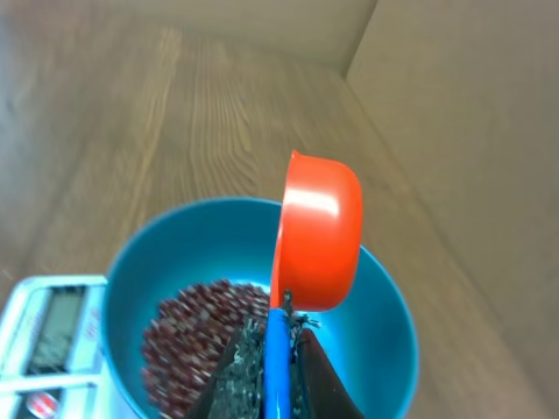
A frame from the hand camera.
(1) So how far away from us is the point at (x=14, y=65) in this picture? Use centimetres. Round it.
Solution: Around 51cm
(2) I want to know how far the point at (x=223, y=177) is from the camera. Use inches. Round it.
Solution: Around 18in
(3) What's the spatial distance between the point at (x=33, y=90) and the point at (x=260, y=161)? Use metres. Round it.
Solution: Around 0.30m
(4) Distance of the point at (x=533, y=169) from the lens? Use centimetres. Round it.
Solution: Around 38cm
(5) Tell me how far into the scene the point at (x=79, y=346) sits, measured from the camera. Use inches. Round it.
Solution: Around 9in
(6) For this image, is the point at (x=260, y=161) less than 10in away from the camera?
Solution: No
